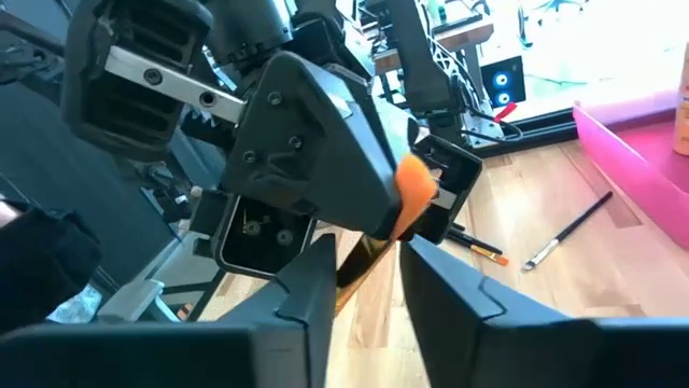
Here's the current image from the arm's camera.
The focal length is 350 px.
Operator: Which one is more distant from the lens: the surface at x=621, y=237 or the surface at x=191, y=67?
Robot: surface at x=621, y=237
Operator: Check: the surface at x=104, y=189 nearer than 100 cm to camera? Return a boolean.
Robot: False
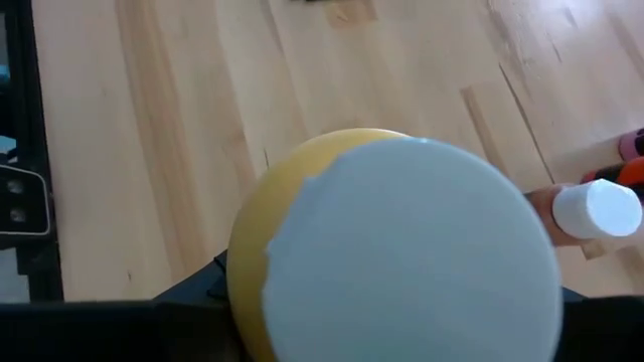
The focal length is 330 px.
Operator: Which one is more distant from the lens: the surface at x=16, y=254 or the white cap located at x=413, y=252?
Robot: surface at x=16, y=254
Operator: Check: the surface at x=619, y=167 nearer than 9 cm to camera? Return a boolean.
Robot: False
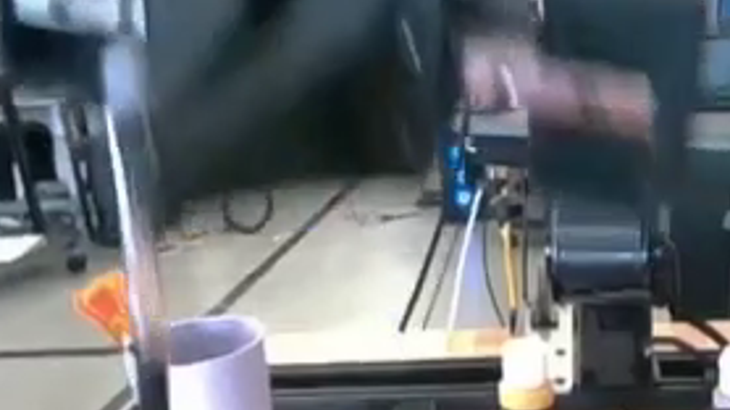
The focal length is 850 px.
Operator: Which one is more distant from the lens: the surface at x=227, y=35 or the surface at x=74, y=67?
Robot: surface at x=74, y=67
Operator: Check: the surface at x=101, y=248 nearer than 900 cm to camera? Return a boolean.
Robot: True
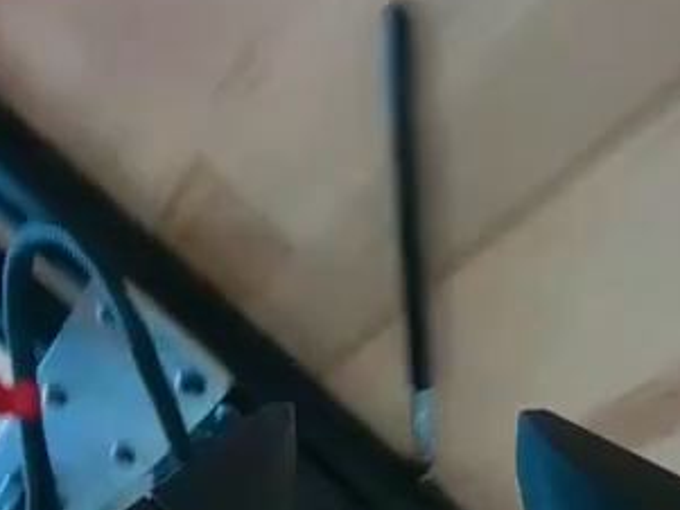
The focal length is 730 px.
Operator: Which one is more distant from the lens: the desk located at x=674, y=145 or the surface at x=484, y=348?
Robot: surface at x=484, y=348
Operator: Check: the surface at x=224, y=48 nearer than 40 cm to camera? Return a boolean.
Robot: True
